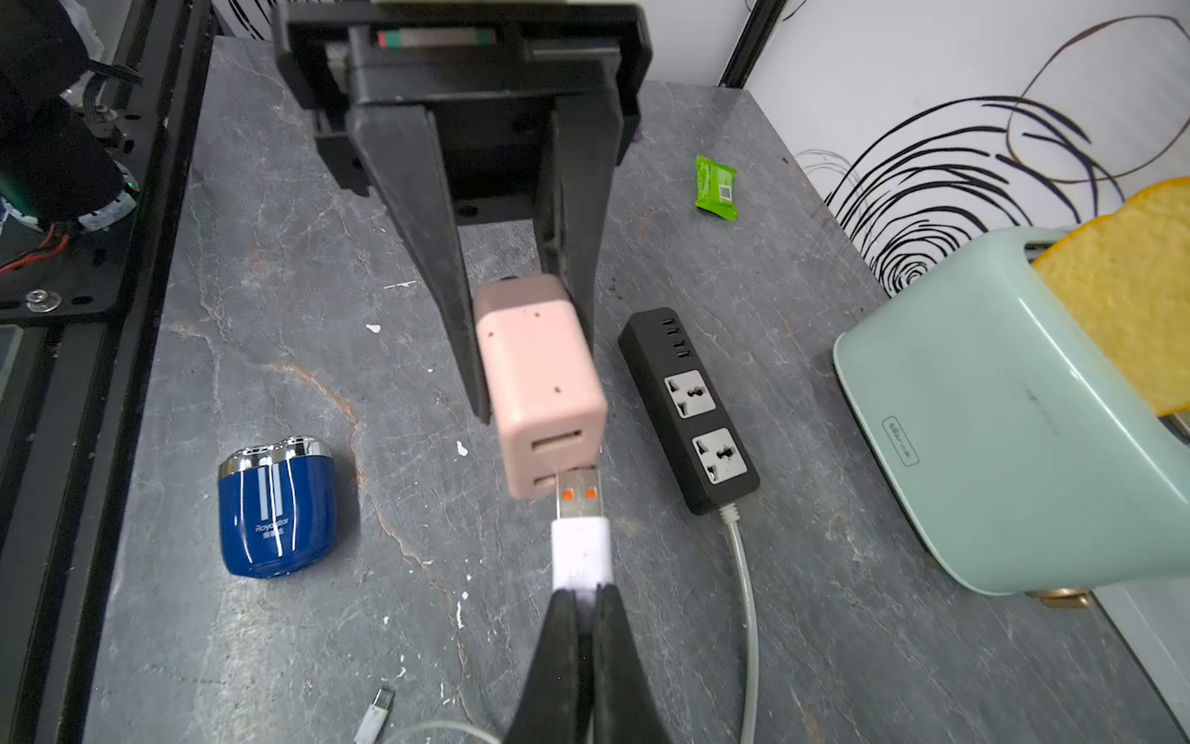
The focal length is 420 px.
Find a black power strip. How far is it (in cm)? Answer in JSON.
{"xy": [688, 406], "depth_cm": 32.5}
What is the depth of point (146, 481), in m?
0.247
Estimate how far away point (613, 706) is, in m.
0.063
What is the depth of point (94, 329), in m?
0.276
